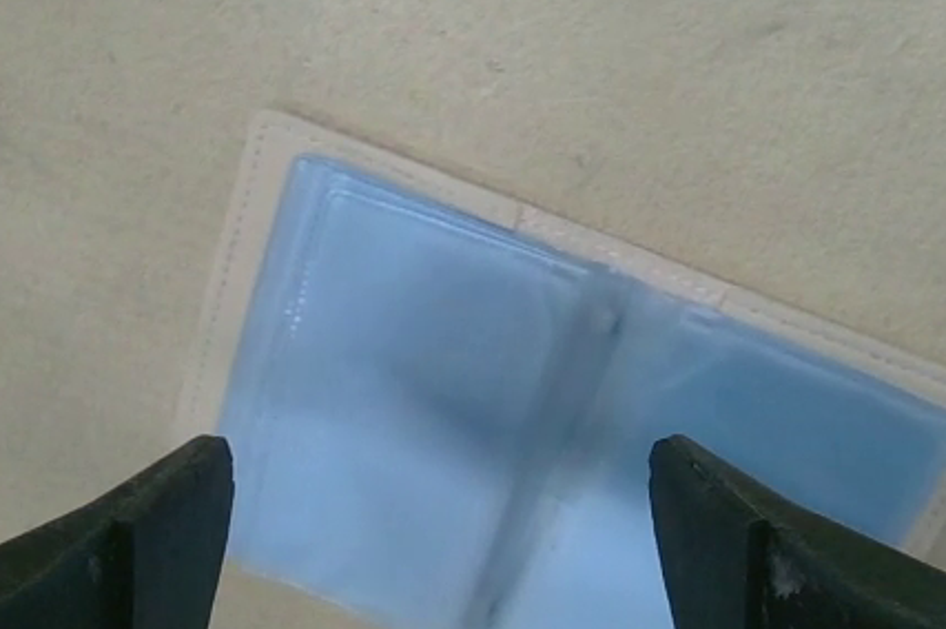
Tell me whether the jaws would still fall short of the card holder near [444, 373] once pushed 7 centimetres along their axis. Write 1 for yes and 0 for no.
0
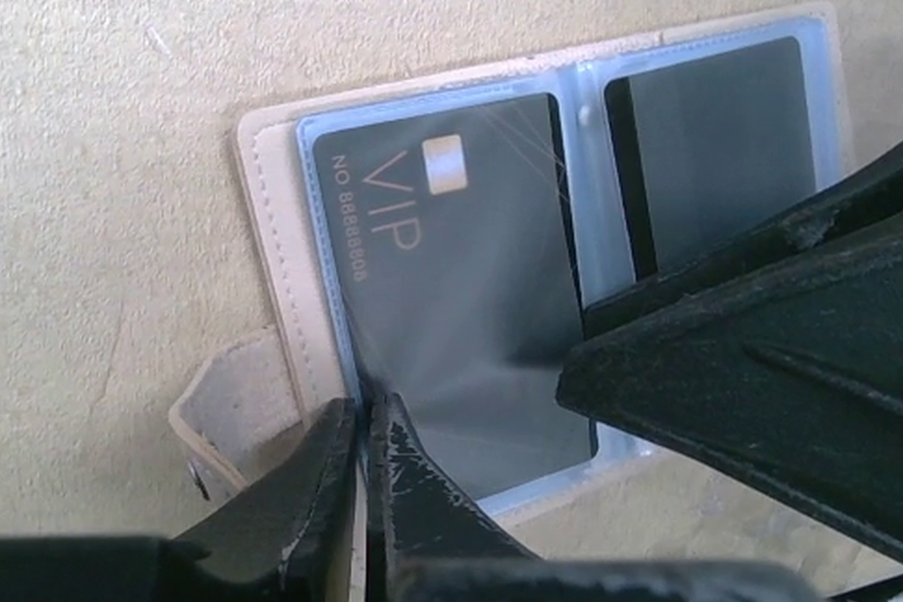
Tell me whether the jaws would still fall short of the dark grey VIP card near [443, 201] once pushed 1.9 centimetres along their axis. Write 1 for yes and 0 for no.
1
